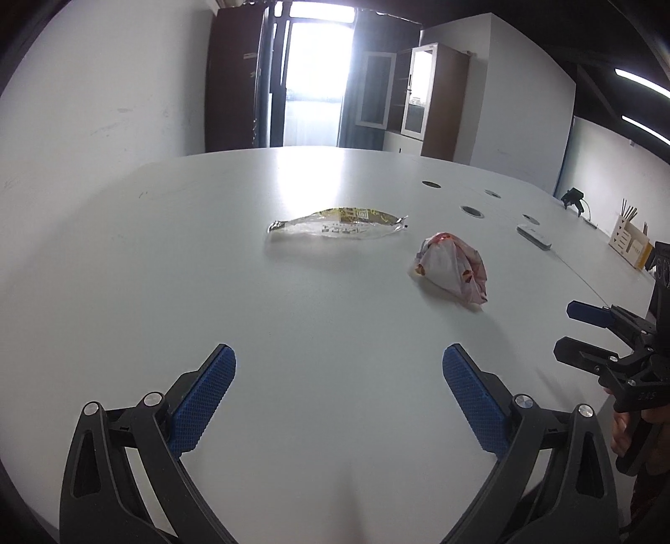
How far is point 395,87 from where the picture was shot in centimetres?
231.5

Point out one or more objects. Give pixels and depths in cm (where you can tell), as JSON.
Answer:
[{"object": "large white table", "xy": [167, 272], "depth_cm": 25.7}, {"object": "long clear-and-yellow wrapper", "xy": [337, 222]}]

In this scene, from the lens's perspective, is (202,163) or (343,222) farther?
(202,163)

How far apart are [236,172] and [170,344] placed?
0.518 meters

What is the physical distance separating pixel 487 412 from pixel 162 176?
810mm

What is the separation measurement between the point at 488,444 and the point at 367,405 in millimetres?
112

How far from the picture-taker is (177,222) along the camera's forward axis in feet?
1.165

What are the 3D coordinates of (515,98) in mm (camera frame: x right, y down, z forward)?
(1918, -1925, 1734)

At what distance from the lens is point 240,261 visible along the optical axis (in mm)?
288

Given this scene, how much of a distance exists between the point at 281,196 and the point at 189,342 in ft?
1.107

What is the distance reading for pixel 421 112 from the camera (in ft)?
7.087

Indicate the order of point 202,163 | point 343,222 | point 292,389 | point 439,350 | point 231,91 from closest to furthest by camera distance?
point 292,389 → point 439,350 → point 343,222 → point 202,163 → point 231,91

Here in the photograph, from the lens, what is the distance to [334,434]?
5.82 inches

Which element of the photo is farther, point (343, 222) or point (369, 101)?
point (369, 101)

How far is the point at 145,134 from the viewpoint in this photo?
81.3cm

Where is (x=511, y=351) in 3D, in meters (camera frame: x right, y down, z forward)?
(0.179, 0.076, 0.212)

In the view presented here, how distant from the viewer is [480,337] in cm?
22.6

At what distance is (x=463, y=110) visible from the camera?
6.848 ft
